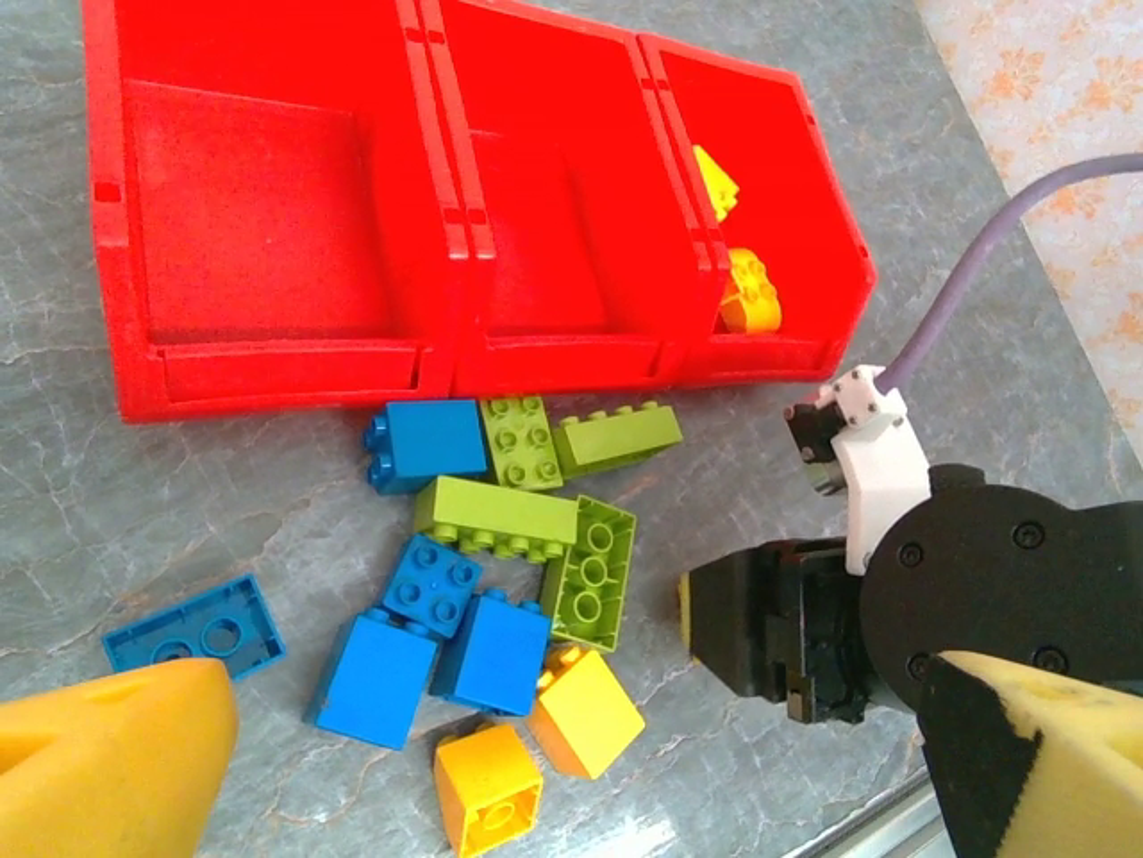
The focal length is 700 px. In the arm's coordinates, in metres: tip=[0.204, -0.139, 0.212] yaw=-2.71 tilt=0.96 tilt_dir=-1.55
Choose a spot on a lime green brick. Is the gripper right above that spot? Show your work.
Lime green brick: at (497, 519)
Going straight down, the gripper lands at: (323, 710)
Error right in the image ≈ 0.060 m
Error up in the image ≈ 0.073 m
Image right, in the arm's axes = (cos(yaw), sin(yaw)) = (cos(-2.71), sin(-2.71)) = (-0.908, -0.418)
Image up, in the arm's axes = (-sin(yaw), cos(yaw)) = (0.418, -0.908)
Move = error right * image right + error up * image up = 0.060 * (-0.908, -0.418) + 0.073 * (0.418, -0.908) = (-0.024, -0.091) m
New position = tip + move = (0.204, -0.139) + (-0.024, -0.091) = (0.180, -0.230) m
Distance to move = sqrt((-0.024)^2 + (-0.091)^2) = 0.094 m
Lined up (within 0.02 m)? 0.094 >= 0.02, so no
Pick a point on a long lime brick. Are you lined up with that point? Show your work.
Long lime brick: at (604, 442)
Going straight down, the gripper lands at: (323, 710)
Error right in the image ≈ 0.112 m
Error up in the image ≈ 0.116 m
Image right, in the arm's axes = (cos(yaw), sin(yaw)) = (cos(-2.71), sin(-2.71)) = (-0.908, -0.418)
Image up, in the arm's axes = (-sin(yaw), cos(yaw)) = (0.418, -0.908)
Move = error right * image right + error up * image up = 0.112 * (-0.908, -0.418) + 0.116 * (0.418, -0.908) = (-0.053, -0.152) m
New position = tip + move = (0.204, -0.139) + (-0.053, -0.152) = (0.151, -0.291) m
Distance to move = sqrt((-0.053)^2 + (-0.152)^2) = 0.161 m
Lined up (within 0.02 m)? 0.161 >= 0.02, so no
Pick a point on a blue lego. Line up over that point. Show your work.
Blue lego: at (490, 665)
Going straight down, the gripper lands at: (323, 710)
Error right in the image ≈ 0.059 m
Error up in the image ≈ 0.016 m
Image right, in the arm's axes = (cos(yaw), sin(yaw)) = (cos(-2.71), sin(-2.71)) = (-0.908, -0.418)
Image up, in the arm's axes = (-sin(yaw), cos(yaw)) = (0.418, -0.908)
Move = error right * image right + error up * image up = 0.059 * (-0.908, -0.418) + 0.016 * (0.418, -0.908) = (-0.047, -0.039) m
New position = tip + move = (0.204, -0.139) + (-0.047, -0.039) = (0.157, -0.178) m
Distance to move = sqrt((-0.047)^2 + (-0.039)^2) = 0.061 m
Already lined up (within 0.02 m)? 0.061 >= 0.02, so no
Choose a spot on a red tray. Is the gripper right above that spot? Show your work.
Red tray: at (363, 201)
Going straight down, the gripper lands at: (323, 710)
Error right in the image ≈ -0.005 m (measured parallel to the ground, though from here the point appears right of the landing spot)
Error up in the image ≈ 0.230 m
Image right, in the arm's axes = (cos(yaw), sin(yaw)) = (cos(-2.71), sin(-2.71)) = (-0.908, -0.418)
Image up, in the arm's axes = (-sin(yaw), cos(yaw)) = (0.418, -0.908)
Move = error right * image right + error up * image up = -0.005 * (-0.908, -0.418) + 0.230 * (0.418, -0.908) = (0.101, -0.207) m
New position = tip + move = (0.204, -0.139) + (0.101, -0.207) = (0.305, -0.346) m
Distance to move = sqrt(0.101^2 + (-0.207)^2) = 0.230 m
Lined up (within 0.02 m)? 0.230 >= 0.02, so no
